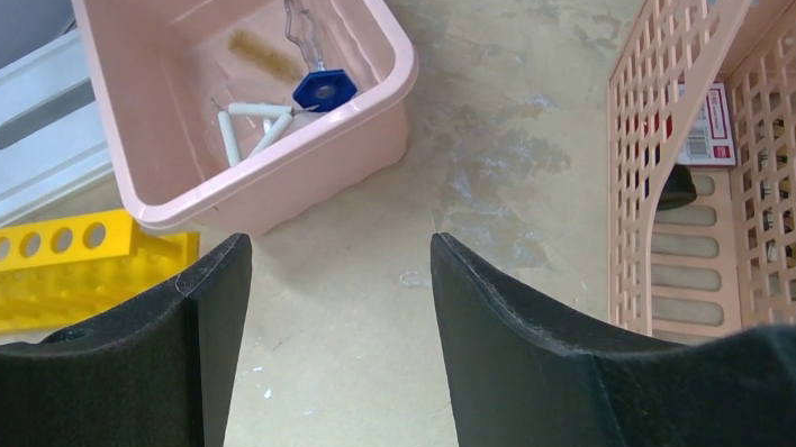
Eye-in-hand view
- The peach file holder at x=715, y=27 would fall on which page of a book spread, left or right, if the image is printed as-is?
- right
- Which side of the peach file holder at x=715, y=27 do I nudge, right or left, so it ends up farther from the middle of the image?
- left
- Sharing only one half of the picture, right or left, which half would mostly leave out the pink tub at x=99, y=72?
- right
